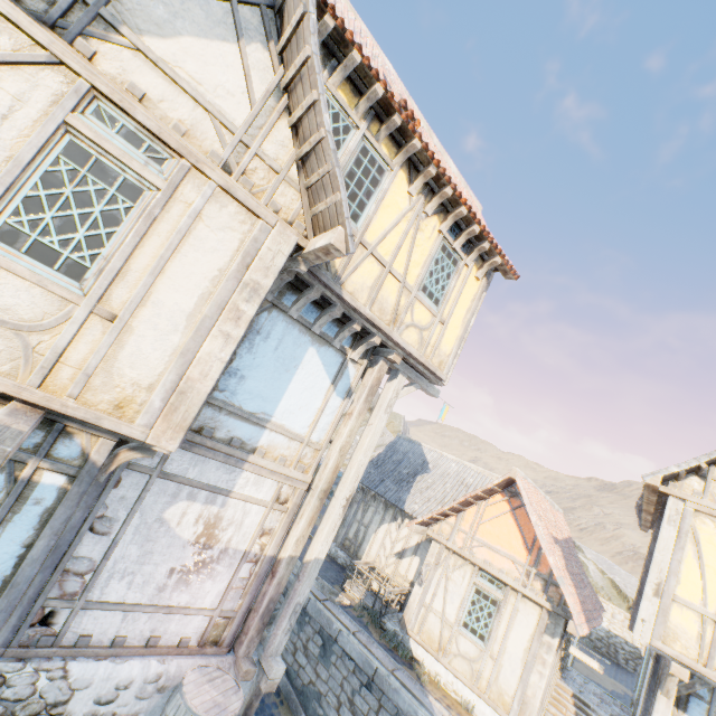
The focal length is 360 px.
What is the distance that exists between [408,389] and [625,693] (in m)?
22.0

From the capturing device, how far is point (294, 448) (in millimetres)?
6336

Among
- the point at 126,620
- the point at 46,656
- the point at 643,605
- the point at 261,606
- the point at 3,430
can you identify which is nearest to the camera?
the point at 3,430

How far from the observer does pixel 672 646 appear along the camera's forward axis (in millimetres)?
6996

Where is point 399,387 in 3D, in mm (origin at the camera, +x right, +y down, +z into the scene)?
(879, 621, 7500)

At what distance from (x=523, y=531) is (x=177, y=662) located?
367 inches

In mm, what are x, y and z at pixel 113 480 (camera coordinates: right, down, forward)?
(-3198, 1603, 4684)

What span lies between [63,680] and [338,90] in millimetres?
8799

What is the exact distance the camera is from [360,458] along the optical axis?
278 inches

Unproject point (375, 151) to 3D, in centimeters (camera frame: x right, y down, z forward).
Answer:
(29, -343, 595)

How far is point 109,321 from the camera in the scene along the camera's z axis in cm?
363

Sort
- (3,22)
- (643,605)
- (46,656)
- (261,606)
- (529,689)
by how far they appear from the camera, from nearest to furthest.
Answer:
(3,22)
(46,656)
(261,606)
(643,605)
(529,689)

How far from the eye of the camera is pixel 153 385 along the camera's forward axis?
389 centimetres

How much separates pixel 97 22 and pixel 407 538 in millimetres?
16449

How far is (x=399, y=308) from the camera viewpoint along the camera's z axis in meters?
6.70

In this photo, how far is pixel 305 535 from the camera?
21.2 feet

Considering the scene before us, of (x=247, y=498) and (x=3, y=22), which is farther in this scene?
(x=247, y=498)

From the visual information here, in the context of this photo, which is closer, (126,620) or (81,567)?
(81,567)

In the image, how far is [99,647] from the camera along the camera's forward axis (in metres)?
4.81

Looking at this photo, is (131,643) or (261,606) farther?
(261,606)

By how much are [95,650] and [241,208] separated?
239 inches

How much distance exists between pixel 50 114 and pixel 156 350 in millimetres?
2304

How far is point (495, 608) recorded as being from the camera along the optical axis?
1039 centimetres
